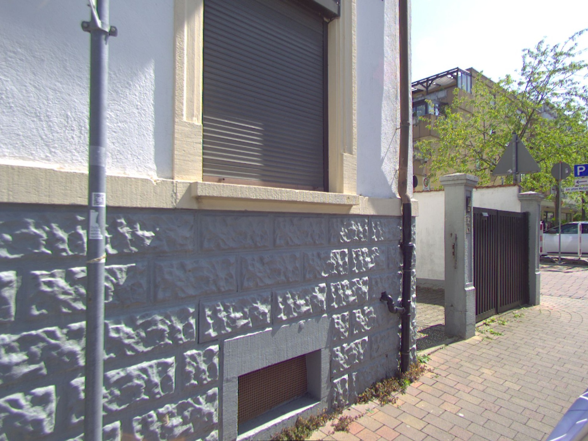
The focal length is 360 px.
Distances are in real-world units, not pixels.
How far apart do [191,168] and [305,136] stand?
106 centimetres

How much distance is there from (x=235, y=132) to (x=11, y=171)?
1188 mm

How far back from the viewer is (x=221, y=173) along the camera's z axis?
227cm

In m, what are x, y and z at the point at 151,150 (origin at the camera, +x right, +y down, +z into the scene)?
(-0.73, -0.35, 1.88)

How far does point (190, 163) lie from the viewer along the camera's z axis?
6.60 ft

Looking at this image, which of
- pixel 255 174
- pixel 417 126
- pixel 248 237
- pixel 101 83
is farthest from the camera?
pixel 417 126

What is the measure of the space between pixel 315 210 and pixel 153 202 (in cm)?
114

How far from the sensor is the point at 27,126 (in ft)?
5.00

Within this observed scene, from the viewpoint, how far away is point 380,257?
8.63 metres

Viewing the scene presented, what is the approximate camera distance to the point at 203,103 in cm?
215

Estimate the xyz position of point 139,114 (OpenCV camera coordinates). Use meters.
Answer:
(-0.78, -0.52, 1.86)

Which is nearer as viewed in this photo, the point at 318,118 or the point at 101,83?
the point at 101,83

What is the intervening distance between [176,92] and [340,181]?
1412 millimetres

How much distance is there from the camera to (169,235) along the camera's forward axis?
1878mm

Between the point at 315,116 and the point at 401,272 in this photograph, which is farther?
the point at 401,272

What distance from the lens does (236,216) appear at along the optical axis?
217cm

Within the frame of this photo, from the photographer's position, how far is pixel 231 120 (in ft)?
7.64

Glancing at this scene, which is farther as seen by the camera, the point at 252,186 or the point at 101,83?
the point at 252,186

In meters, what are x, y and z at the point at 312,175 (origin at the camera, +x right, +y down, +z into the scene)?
(0.15, -0.34, 2.79)

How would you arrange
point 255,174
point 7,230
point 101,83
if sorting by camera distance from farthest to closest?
point 255,174
point 101,83
point 7,230

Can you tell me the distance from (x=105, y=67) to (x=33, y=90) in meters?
0.32

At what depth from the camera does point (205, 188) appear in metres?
1.93

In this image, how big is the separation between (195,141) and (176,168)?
0.20m
